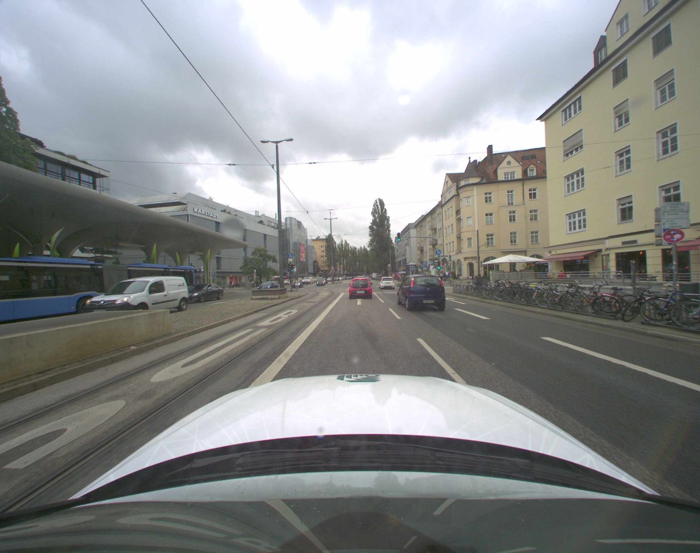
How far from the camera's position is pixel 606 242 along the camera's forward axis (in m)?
21.7

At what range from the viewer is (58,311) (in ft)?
41.6

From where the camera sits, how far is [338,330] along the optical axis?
750 cm

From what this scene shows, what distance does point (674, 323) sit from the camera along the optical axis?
668 centimetres

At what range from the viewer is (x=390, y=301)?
1574 cm

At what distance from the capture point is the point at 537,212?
45898 mm

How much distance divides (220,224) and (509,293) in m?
75.0

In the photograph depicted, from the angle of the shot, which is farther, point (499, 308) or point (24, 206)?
point (24, 206)

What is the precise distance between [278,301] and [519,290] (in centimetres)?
1311

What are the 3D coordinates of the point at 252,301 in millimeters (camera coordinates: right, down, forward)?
(-6420, 1654, 16480)

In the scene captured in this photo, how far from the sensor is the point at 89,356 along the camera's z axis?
494cm

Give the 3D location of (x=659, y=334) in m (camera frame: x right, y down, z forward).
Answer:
(7.38, 1.42, 6.34)

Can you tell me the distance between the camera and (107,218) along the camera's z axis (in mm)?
17792

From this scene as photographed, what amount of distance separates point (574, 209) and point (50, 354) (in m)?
33.5

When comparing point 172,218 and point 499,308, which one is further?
point 172,218

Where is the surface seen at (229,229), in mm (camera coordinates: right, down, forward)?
(-35940, -12824, 74796)

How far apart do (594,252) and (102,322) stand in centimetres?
3124

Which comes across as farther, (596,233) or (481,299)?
(596,233)

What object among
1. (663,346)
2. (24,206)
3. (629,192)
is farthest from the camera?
(629,192)

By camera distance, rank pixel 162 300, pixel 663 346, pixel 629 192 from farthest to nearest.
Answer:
1. pixel 629 192
2. pixel 162 300
3. pixel 663 346

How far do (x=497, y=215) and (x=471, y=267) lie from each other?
11637 millimetres

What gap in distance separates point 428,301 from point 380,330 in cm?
428

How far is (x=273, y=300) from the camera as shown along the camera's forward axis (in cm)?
1656
